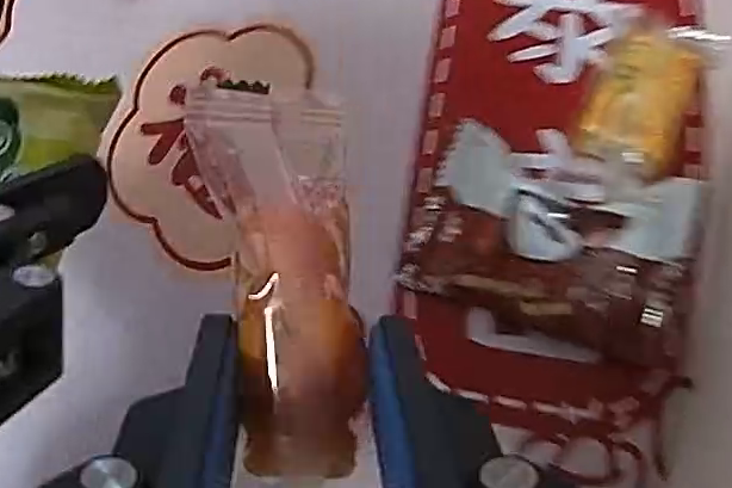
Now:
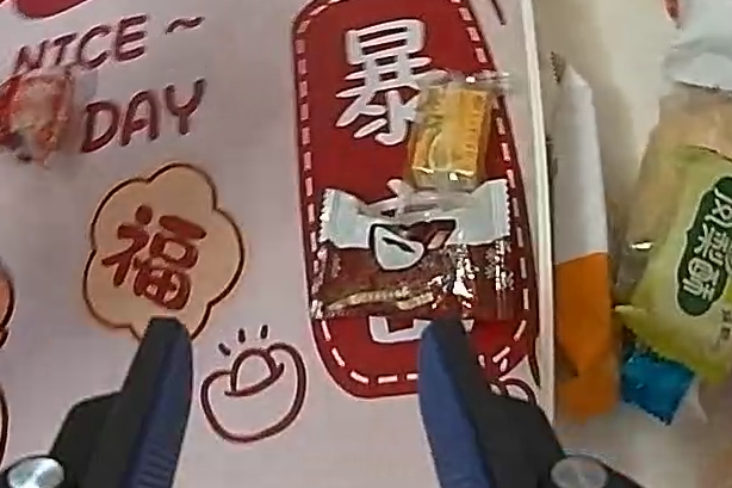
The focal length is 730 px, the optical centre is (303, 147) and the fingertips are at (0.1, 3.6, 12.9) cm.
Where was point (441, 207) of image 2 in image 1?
[605, 188]
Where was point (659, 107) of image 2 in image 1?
out of view
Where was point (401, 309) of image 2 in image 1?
[522, 312]
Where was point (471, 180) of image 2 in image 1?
[650, 167]
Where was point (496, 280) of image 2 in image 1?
[648, 310]
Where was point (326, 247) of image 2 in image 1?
[441, 195]
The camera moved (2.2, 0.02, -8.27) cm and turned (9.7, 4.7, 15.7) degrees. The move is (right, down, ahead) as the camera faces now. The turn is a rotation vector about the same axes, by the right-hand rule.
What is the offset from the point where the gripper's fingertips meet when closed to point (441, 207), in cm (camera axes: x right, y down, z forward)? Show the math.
In image 1: (605, 188)
Lens distortion: too large to triangulate
Depth by eye ≈ 28.8 cm
Right of the camera ≈ 5.6 cm
Down from the camera ≈ 2.4 cm
Offset = (right, down, depth) − fingertips = (5.6, 2.4, 28.8) − (0.1, 3.6, 12.9) = (5.5, -1.2, 15.9) cm
Between the fingers? no
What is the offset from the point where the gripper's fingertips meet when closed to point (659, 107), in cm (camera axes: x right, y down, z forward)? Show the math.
In image 1: out of view, so can't triangulate
Depth by eye ≈ 26.4 cm
Right of the camera ≈ 14.1 cm
Down from the camera ≈ -1.6 cm
Offset = (right, down, depth) − fingertips = (14.1, -1.6, 26.4) − (0.1, 3.6, 12.9) = (14.0, -5.2, 13.5) cm
Between the fingers? no
